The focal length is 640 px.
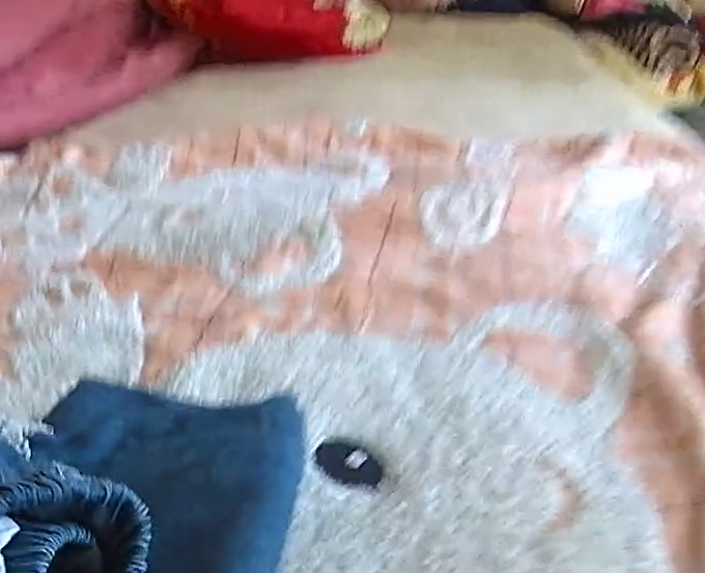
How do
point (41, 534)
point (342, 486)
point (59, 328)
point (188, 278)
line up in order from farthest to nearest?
point (188, 278), point (59, 328), point (342, 486), point (41, 534)

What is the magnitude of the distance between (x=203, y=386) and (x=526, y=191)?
310 millimetres

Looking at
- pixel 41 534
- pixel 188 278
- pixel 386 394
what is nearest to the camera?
pixel 41 534

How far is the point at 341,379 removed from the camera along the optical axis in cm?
29.6

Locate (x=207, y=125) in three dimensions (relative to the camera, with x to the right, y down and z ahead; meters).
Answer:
(-0.155, -0.188, 0.705)

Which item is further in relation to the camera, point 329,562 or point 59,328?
point 59,328

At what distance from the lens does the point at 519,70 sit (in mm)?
934

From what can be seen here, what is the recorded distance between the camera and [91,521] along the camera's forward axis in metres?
0.17

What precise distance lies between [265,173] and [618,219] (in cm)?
28.3

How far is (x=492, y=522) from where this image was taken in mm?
223

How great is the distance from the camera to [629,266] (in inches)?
15.60

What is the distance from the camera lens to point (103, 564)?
0.528ft

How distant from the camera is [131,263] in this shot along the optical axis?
38.3 cm

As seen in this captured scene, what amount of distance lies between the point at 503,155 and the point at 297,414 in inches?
15.17

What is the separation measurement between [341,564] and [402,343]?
0.444ft

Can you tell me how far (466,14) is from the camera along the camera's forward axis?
144.5 cm

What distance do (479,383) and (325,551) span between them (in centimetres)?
11.8

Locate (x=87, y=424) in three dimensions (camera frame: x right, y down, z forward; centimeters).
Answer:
(-10.9, 5.6, 24.3)

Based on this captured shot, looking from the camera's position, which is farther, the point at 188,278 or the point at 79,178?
the point at 79,178

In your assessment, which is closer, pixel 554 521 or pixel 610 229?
pixel 554 521

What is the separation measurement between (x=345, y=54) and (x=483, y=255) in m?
0.72

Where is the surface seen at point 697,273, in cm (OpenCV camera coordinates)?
(23.6, -2.1, 38.7)

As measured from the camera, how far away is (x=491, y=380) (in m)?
0.30
